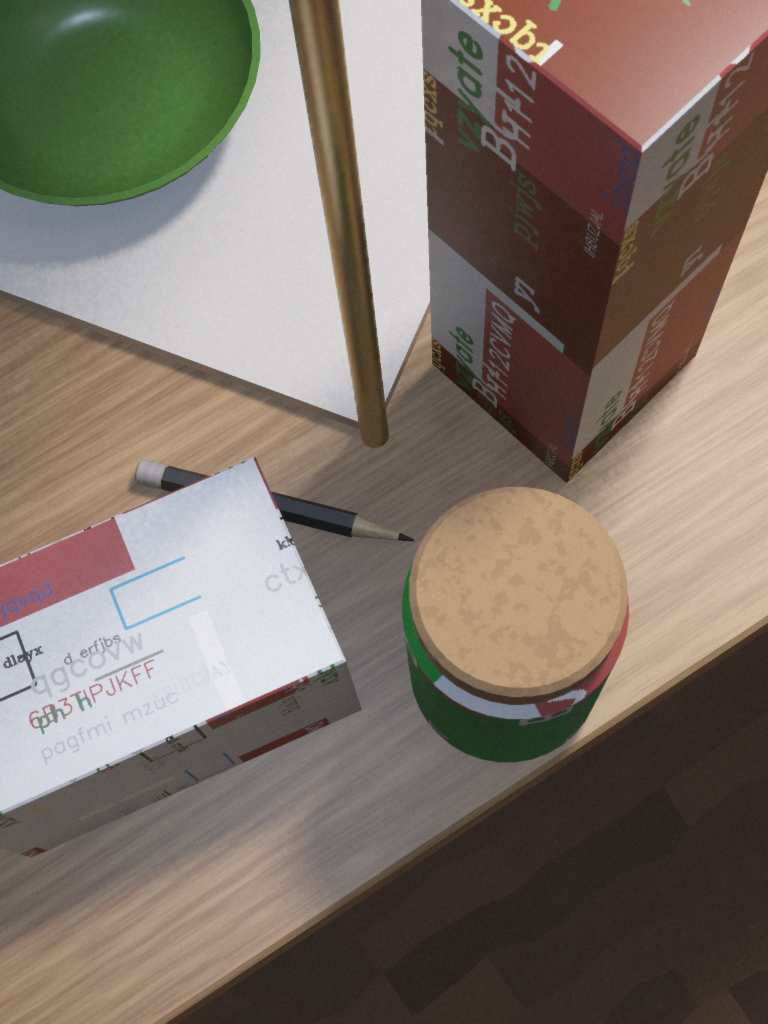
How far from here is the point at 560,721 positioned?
15.69 inches

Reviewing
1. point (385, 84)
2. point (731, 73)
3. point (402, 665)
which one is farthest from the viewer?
point (385, 84)

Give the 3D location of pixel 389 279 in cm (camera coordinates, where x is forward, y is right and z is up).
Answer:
(51.1, 0.2, 8.5)

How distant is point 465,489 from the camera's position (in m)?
0.491

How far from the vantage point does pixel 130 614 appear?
0.404 m

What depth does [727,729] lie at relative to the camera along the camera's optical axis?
113.7cm

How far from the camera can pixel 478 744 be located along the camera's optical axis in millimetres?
430

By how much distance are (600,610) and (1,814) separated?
174mm

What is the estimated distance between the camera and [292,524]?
49.0cm

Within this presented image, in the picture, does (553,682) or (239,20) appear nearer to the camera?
(553,682)

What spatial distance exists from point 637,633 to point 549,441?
7.1 centimetres

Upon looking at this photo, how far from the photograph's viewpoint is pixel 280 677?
0.396 m

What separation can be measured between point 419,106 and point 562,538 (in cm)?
23.0

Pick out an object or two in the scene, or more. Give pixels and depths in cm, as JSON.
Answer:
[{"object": "jar", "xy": [513, 622], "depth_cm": 36.8}]

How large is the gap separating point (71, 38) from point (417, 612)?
1.000 ft

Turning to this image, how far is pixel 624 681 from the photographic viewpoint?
467 mm

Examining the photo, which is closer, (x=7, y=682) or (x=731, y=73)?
(x=731, y=73)

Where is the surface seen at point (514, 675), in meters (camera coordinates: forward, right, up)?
(0.364, 0.034, -0.042)
